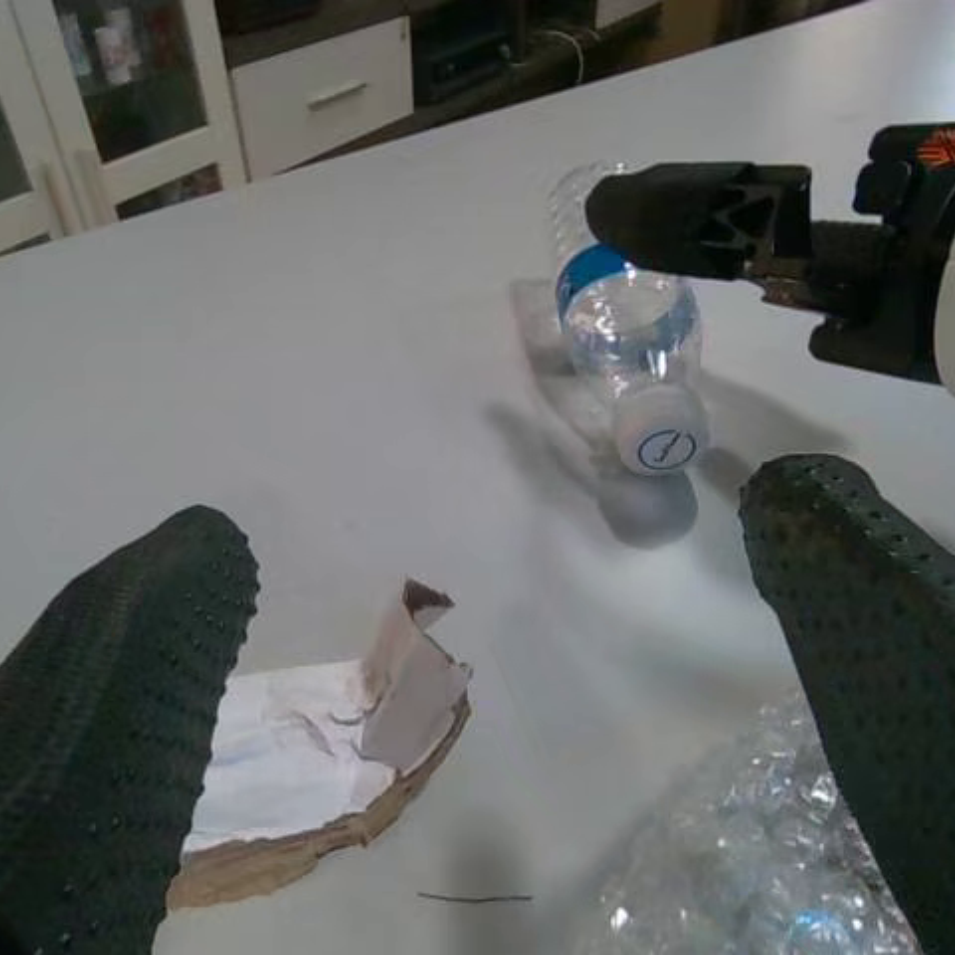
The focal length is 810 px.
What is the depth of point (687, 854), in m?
0.171
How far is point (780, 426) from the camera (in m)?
0.308
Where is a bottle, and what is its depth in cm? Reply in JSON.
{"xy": [625, 317], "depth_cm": 29.8}
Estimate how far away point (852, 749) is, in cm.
7.9
